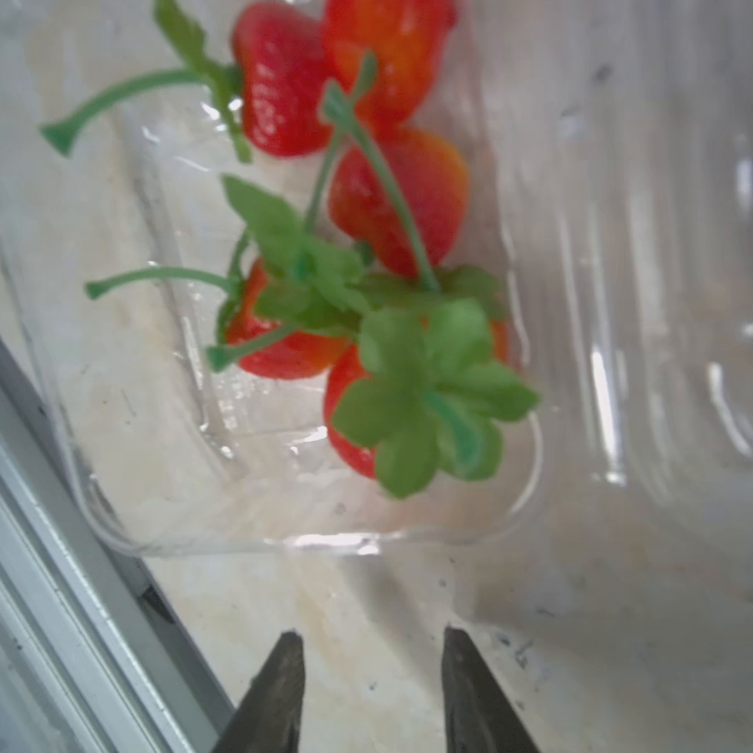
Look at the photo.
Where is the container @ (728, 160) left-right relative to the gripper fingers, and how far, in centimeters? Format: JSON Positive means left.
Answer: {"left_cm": -5.4}
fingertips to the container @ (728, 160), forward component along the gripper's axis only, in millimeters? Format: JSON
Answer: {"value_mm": 12}
